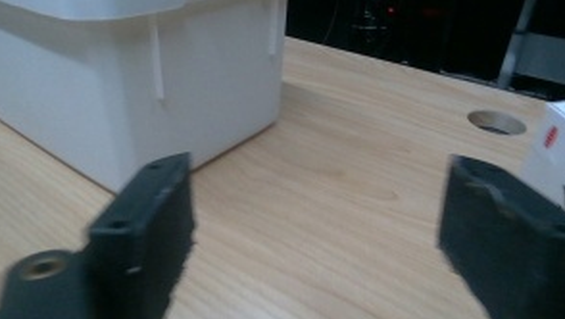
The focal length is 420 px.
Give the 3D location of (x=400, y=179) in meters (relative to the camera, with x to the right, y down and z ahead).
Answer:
(0.084, 0.014, 0.297)

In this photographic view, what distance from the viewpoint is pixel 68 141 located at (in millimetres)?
268

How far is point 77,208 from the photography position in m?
0.26

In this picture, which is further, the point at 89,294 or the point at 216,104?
the point at 216,104

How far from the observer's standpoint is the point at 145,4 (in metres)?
0.19

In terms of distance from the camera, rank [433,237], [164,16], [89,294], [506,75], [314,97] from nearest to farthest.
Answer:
[89,294]
[164,16]
[433,237]
[314,97]
[506,75]

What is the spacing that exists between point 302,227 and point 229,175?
72 mm

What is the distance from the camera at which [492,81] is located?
1578mm

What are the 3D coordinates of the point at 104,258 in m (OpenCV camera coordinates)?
(-0.029, 0.016, 0.068)

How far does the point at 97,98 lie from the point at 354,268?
0.541ft

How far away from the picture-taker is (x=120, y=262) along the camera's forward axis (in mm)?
68

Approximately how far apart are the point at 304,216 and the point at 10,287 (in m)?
0.20

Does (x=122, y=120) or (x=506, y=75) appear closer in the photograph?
(x=122, y=120)

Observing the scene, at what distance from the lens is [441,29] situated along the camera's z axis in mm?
1583

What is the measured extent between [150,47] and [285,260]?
0.442 ft

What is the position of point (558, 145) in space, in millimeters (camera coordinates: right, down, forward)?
(121, -6, 184)

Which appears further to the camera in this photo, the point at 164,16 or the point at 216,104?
the point at 216,104

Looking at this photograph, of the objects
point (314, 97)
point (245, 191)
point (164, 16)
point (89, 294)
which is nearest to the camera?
point (89, 294)

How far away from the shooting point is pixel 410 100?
1.356ft

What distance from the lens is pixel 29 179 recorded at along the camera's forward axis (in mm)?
279

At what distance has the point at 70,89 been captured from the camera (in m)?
0.23

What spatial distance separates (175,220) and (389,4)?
6.041ft

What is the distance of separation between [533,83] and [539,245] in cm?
174.1
